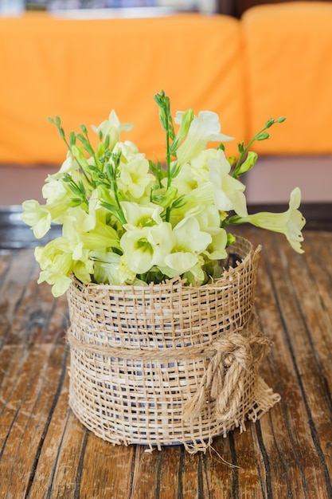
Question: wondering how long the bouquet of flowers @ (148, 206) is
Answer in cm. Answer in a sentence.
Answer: Based on the photo, the length of the bouquet of flowers @ (148, 206) is estimated at 15.7 cm.

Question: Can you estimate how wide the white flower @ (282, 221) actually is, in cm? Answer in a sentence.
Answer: The real width of the white flower @ (282, 221) is roughly 3.5 cm.

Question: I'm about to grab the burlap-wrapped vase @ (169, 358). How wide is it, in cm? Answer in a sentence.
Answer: The span of the burlap-wrapped vase @ (169, 358) from edge to edge is 11.6 cm.

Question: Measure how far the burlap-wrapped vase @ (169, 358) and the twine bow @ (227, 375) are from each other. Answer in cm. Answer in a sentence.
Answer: The real-world distance between the burlap-wrapped vase @ (169, 358) and the twine bow @ (227, 375) is approximately 3.6 cm.

